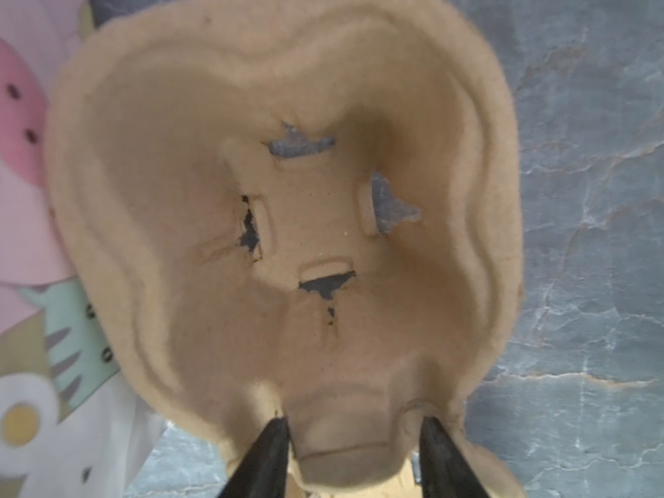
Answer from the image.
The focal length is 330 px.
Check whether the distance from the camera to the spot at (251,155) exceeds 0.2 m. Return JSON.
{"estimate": false}
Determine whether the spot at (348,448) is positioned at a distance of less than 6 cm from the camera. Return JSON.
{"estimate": false}
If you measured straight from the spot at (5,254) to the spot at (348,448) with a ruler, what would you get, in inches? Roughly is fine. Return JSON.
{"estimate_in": 3}
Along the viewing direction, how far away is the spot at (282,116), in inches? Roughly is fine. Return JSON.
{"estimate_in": 4}
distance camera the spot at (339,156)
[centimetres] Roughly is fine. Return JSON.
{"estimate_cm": 11}
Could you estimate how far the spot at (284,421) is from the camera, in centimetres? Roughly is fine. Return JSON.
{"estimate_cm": 9}
